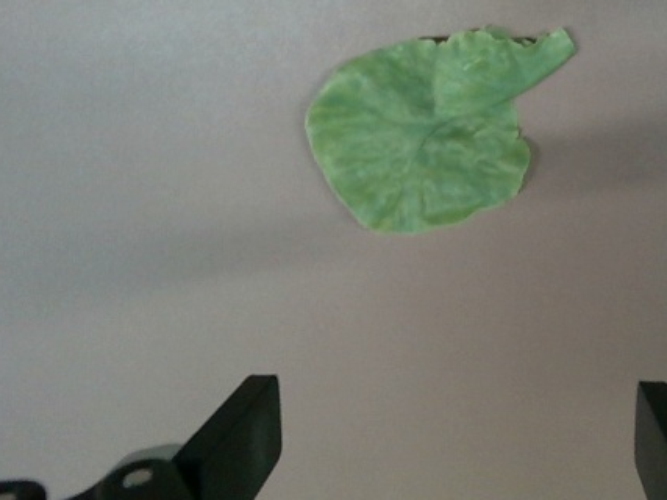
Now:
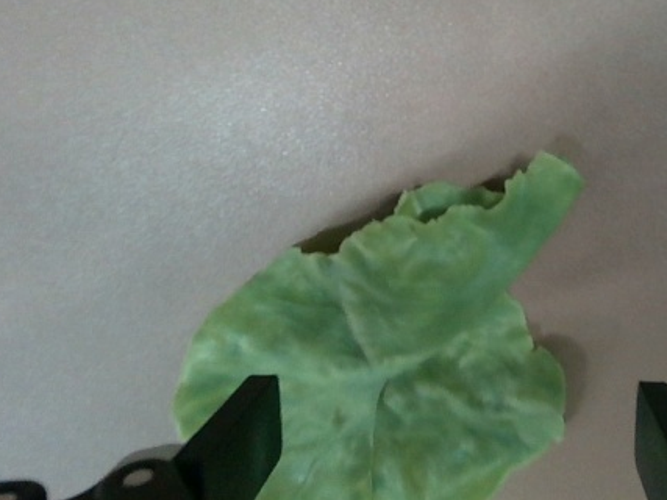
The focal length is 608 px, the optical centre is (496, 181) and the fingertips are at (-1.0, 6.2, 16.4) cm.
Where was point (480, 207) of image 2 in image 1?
[520, 44]
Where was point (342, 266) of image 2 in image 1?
[443, 49]
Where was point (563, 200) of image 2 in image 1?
[561, 58]
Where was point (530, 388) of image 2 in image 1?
[509, 159]
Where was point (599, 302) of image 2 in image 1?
[559, 125]
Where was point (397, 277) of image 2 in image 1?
[470, 64]
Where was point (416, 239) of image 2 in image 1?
[486, 47]
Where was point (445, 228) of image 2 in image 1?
[502, 48]
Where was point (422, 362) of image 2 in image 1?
[453, 128]
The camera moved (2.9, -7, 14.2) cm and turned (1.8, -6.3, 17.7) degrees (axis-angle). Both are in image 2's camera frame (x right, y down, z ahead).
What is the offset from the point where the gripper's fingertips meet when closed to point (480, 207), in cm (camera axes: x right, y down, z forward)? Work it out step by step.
Match in image 1: (520, 44)
Lens distortion: small
Corrected for the turn = (520, 44) rotated by (-1.8, 6.3, -17.7) degrees = (546, 52)
Shift in y = 52 - 207 = -155 px
Pixels from centre = 52 - 181 = -129 px
Depth = (focal length * move down - pixels from centre * move ahead) / shift = (608 * (-7) - (-129) * 14.2) / (-155) = (-4256 - (-1831.8)) / (-155) = -2424.2 / (-155) = 15.6 cm
Right of the camera = (x - centre x) * depth / focal length = (480 - 496) * 15.6 / 608 = -0.4 cm
Down from the camera = (y - centre y) * depth / focal length = (207 - 181) * 15.6 / 608 = 0.7 cm
From the fingertips = (right, down, depth) - fingertips = (-0.4, 0.7, 15.6) - (-1.0, 6.2, 16.4) = (0.6, -5.5, -0.8) cm
Between the fingers? no
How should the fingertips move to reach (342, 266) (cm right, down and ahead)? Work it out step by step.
Match in image 1: (443, 49)
Lens distortion: small
Corrected for the turn = (443, 49) rotated by (-1.8, 6.3, -17.7) degrees = (475, 81)
Shift in y = 81 - 266 = -185 px
Pixels from centre = 81 - 181 = -100 px
Depth = (focal length * move down - pixels from centre * move ahead) / shift = (608 * (-7) - (-100) * 14.2) / (-185) = (-4256 - (-1420)) / (-185) = -2836 / (-185) = 15.3 cm
Right of the camera = (x - centre x) * depth / focal length = (342 - 496) * 15.3 / 608 = -3.9 cm
Down from the camera = (y - centre y) * depth / focal length = (266 - 181) * 15.3 / 608 = 2.1 cm
From the fingertips = (right, down, depth) - fingertips = (-3.9, 2.1, 15.3) - (-1.0, 6.2, 16.4) = (-2.9, -4.1, -1.1) cm
Between the fingers? no
